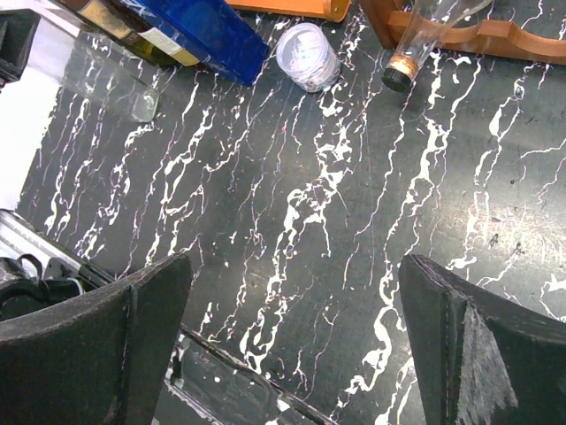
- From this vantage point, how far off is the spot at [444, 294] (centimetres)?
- The spot at [444, 294] sits about 10 cm away.
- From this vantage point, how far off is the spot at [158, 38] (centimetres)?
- The spot at [158, 38] sits about 49 cm away.
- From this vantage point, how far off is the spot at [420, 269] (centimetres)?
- The spot at [420, 269] sits about 12 cm away.
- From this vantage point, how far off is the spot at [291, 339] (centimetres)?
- The spot at [291, 339] sits about 43 cm away.
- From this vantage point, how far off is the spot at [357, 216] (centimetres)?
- The spot at [357, 216] sits about 41 cm away.
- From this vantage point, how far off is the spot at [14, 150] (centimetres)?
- The spot at [14, 150] sits about 76 cm away.
